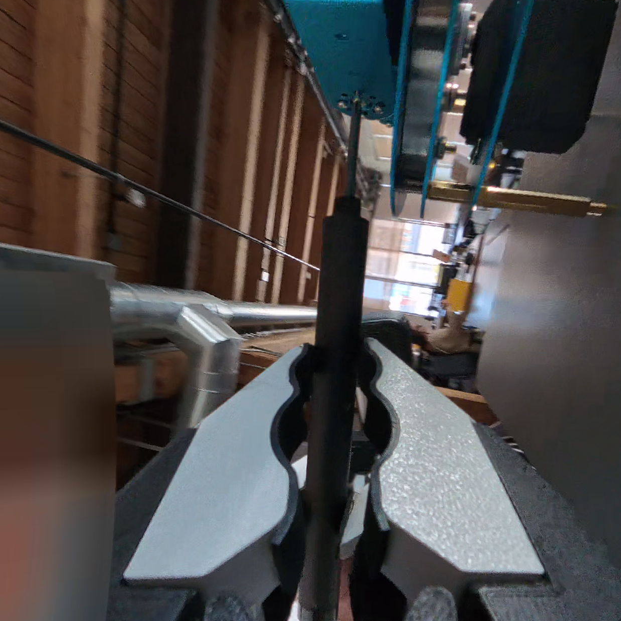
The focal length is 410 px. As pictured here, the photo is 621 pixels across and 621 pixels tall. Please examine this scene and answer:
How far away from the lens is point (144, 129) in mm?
3527

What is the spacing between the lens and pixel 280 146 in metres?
5.37

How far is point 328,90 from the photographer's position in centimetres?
14.1

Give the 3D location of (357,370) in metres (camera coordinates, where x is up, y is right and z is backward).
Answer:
(-0.023, 0.017, -0.137)

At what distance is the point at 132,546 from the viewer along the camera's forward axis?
64mm

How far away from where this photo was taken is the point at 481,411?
101.89 inches

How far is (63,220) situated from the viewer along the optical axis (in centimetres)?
257.9

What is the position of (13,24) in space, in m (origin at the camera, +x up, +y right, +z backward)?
(1.410, -1.511, -2.507)

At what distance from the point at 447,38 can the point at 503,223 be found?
2692 millimetres

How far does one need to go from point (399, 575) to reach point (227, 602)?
0.097 feet

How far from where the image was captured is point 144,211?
3.60 meters

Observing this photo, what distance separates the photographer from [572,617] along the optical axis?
0.159ft

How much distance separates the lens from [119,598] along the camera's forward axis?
56 millimetres

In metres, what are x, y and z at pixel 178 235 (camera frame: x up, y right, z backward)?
(0.552, -1.066, -3.603)
